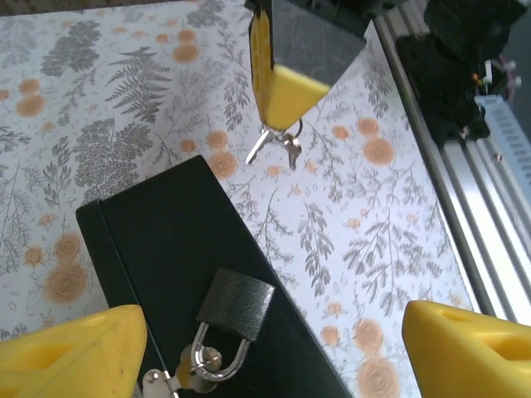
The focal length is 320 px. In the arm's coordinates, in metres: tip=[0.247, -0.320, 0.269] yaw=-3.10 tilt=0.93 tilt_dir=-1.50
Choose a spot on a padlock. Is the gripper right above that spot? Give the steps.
Padlock: pixel (235, 308)
Going straight down, the gripper lands at: (281, 338)
Gap right in the image ≈ -0.021 m
Gap up in the image ≈ 0.013 m
Image right, in the arm's axes = (cos(yaw), sin(yaw)) = (cos(-3.10), sin(-3.10)) = (-0.999, -0.042)
Image up, in the arm's axes = (-sin(yaw), cos(yaw)) = (0.042, -0.999)
Move = gap right × image right + gap up × image up = -0.021 × (-0.999, -0.042) + 0.013 × (0.042, -0.999) = (0.022, -0.012) m
Goal = tip + move = (0.247, -0.320) + (0.022, -0.012) = (0.269, -0.332) m
Distance to move = √(0.022² + (-0.012)²) = 0.025 m
Lined up (within 0.02 m)? 0.025 ≥ 0.02, so no
